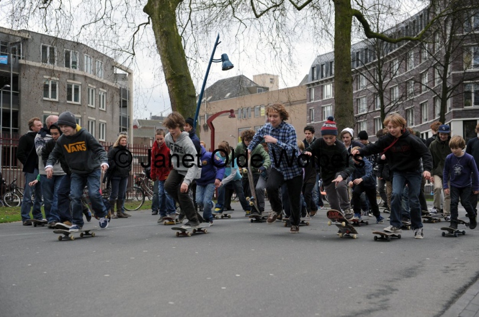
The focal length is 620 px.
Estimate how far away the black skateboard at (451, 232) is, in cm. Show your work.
Edges: (442, 231), (465, 232)
True size ≈ 37.1 cm
Apparent size = √((465 - 442)² + (232 - 231)²) = 23 px
Depth = focal length · true size / apparent size = 620 · 37.1 / 23 = 1000.1 cm
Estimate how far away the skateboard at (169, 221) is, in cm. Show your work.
Edges: (162, 222), (180, 222)
True size ≈ 35.6 cm
Apparent size = 180 - 162 = 18 px
Depth = focal length · true size / apparent size = 620 · 35.6 / 18 = 1226.2 cm
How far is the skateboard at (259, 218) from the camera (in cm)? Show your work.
Edges: (248, 217), (267, 217)
True size ≈ 39.1 cm
Apparent size = 267 - 248 = 19 px
Depth = focal length · true size / apparent size = 620 · 39.1 / 19 = 1275.9 cm
